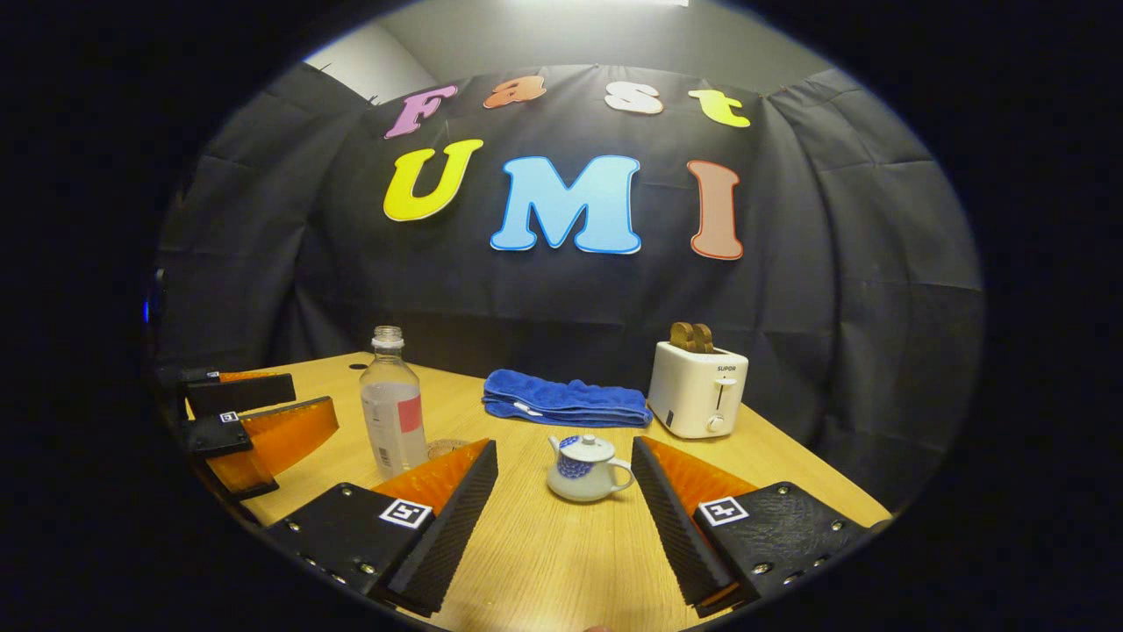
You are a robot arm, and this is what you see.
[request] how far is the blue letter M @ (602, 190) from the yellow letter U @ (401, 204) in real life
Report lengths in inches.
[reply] 21.8 inches
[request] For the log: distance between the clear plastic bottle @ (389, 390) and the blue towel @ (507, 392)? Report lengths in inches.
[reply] 13.4 inches
